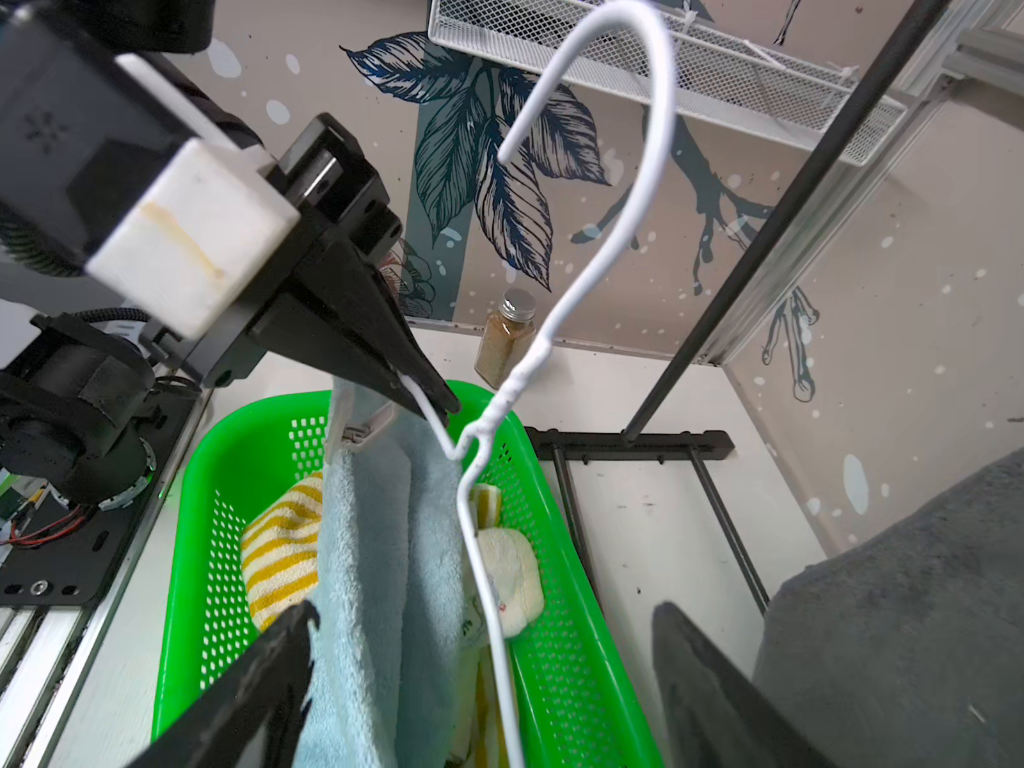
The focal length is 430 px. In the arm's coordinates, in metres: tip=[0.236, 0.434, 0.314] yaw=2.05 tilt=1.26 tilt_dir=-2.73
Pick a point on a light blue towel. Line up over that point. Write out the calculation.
Light blue towel: pixel (377, 566)
Going straight down, the gripper lands: below the image
Offset right in the image ~ -0.028 m
Offset up in the image ~ 0.072 m
Image right, in the arm's axes = (cos(yaw), sin(yaw)) = (cos(2.05), sin(2.05)) = (-0.461, 0.887)
Image up, in the arm's axes = (-sin(yaw), cos(yaw)) = (-0.887, -0.461)
Move = offset right * image right + offset up * image up = -0.028 * (-0.461, 0.887) + 0.072 * (-0.887, -0.461) = (-0.051, -0.058) m
Target = tip + move = (0.236, 0.434) + (-0.051, -0.058) = (0.185, 0.376) m
Length of the move = sqrt((-0.051)**2 + (-0.058)**2) = 0.077 m
Lined up to begin with (within 0.02 m)? 0.077 >= 0.02, so no
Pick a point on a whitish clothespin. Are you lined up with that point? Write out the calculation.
Whitish clothespin: pixel (363, 432)
Going straight down, the gripper lands: below the image
Offset right in the image ~ -0.047 m
Offset up in the image ~ 0.114 m
Image right, in the arm's axes = (cos(yaw), sin(yaw)) = (cos(2.05), sin(2.05)) = (-0.461, 0.887)
Image up, in the arm's axes = (-sin(yaw), cos(yaw)) = (-0.887, -0.461)
Move = offset right * image right + offset up * image up = -0.047 * (-0.461, 0.887) + 0.114 * (-0.887, -0.461) = (-0.079, -0.094) m
Target = tip + move = (0.236, 0.434) + (-0.079, -0.094) = (0.157, 0.340) m
Length of the move = sqrt((-0.079)**2 + (-0.094)**2) = 0.123 m
Lined up (within 0.02 m)? 0.123 >= 0.02, so no
